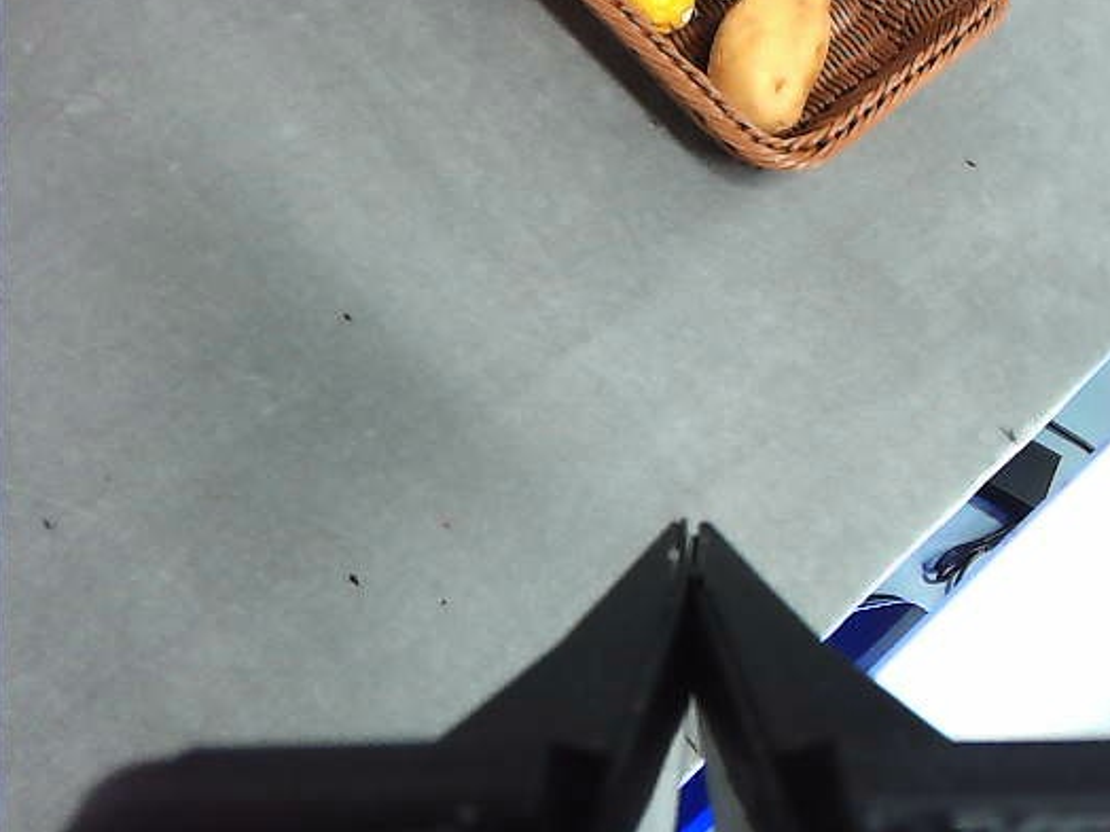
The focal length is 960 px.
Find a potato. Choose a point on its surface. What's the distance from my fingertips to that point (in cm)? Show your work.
Where the fingertips would meet: pixel (688, 555), depth ≈ 13.3 cm
Potato: pixel (770, 47), depth ≈ 48.6 cm
Ahead = object depth - fingertip depth = 48.6 - 13.3 = 35.3 cm
Right of the fingertips ≈ 4.1 cm
Down from the fingertips ≈ -18.5 cm
Distance = sqrt(ahead^2 + right^2 + down^2) = sqrt(35.3^2 + 4.1^2 + (-18.5)^2) = 40.1 cm
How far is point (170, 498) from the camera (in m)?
0.409
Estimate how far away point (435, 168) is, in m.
0.489
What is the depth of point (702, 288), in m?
0.491
